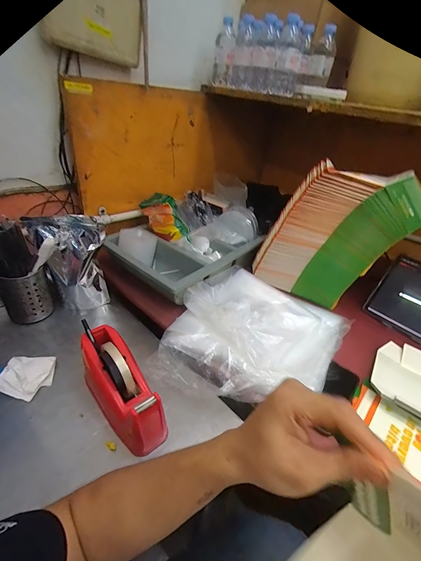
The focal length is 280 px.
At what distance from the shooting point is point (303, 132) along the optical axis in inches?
37.59

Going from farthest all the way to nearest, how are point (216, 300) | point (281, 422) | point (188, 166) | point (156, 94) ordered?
point (188, 166) > point (156, 94) > point (216, 300) > point (281, 422)

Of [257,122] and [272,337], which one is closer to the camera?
[272,337]

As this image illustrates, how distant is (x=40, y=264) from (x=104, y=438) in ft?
1.187

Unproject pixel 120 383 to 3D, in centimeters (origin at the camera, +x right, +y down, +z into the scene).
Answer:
(-14.2, 16.4, 43.8)

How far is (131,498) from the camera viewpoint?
0.888ft

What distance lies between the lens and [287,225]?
67.6 centimetres

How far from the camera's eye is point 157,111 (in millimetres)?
727

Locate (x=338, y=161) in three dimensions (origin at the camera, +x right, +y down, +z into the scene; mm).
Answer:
(467, -434, 1009)

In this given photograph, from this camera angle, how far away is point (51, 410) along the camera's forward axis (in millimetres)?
474

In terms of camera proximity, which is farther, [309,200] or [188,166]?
[188,166]

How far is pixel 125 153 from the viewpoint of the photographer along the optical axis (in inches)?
27.28

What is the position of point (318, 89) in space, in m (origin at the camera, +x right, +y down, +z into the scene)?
(0.249, -0.441, 0.639)

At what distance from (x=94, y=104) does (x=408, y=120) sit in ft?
2.128

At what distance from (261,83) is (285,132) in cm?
24.5

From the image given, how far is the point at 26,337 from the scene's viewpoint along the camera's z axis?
59.2cm

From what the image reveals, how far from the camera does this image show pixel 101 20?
533 mm

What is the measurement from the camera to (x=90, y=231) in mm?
580

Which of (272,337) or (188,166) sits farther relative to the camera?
(188,166)

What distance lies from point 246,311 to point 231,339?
67 millimetres

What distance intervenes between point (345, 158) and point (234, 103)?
0.455 m

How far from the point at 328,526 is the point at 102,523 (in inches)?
8.42

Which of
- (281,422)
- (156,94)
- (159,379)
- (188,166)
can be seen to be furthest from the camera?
(188,166)
